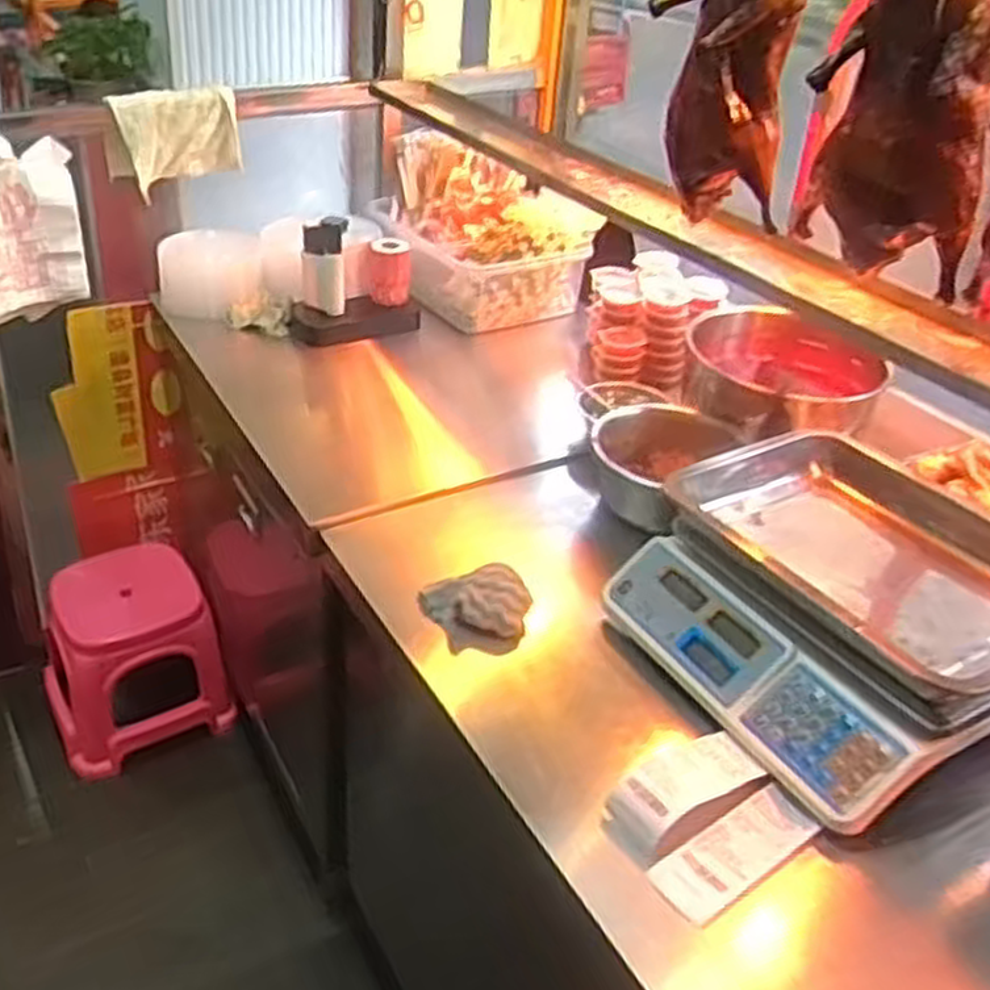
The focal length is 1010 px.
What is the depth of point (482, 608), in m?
1.051
